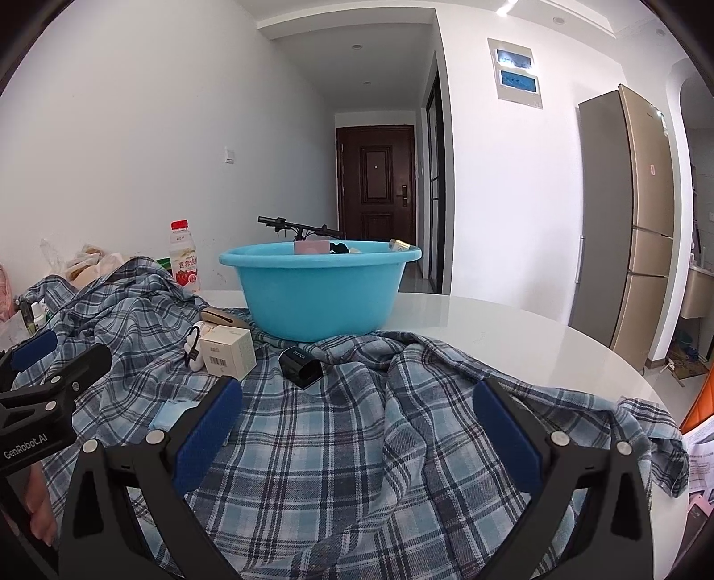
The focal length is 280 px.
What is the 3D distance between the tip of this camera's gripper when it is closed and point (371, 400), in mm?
120

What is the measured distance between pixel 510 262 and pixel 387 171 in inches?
116.86

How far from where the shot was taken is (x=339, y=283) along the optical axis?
30.5 cm

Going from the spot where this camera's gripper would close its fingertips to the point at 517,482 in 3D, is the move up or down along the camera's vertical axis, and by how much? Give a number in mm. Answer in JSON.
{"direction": "down", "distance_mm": 18}

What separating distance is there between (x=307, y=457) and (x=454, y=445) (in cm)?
11.7

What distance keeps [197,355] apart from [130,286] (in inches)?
10.63

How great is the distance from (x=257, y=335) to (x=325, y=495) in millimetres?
264

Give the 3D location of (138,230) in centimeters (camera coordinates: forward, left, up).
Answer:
(75.4, 80.0, 25.5)

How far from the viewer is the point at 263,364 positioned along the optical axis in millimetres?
326

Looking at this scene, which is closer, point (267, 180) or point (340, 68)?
point (267, 180)

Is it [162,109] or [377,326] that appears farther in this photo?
[162,109]

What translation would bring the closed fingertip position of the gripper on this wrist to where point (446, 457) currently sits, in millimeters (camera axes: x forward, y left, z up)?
(50, -70, -87)

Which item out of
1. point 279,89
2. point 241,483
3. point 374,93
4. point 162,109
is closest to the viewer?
point 241,483

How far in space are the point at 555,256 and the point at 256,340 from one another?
70.73 inches

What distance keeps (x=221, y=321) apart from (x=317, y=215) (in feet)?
9.824

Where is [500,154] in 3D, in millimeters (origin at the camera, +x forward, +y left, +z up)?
(1273, -841, 847)

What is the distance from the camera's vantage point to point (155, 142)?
28.97 inches

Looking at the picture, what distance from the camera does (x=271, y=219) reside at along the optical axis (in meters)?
1.410

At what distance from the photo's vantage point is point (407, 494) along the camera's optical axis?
0.155 metres

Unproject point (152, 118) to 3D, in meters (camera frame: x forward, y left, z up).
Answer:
(0.672, 0.799, 0.711)

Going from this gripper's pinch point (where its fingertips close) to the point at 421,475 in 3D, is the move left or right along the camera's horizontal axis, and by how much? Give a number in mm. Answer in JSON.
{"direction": "right", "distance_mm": 46}

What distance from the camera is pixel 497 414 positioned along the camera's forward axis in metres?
0.079

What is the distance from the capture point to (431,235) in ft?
10.454

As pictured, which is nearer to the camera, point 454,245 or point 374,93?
point 454,245

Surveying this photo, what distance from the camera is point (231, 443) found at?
19.8 cm

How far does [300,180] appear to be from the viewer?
2452 millimetres

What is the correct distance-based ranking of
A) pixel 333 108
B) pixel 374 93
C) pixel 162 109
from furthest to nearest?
pixel 333 108
pixel 374 93
pixel 162 109
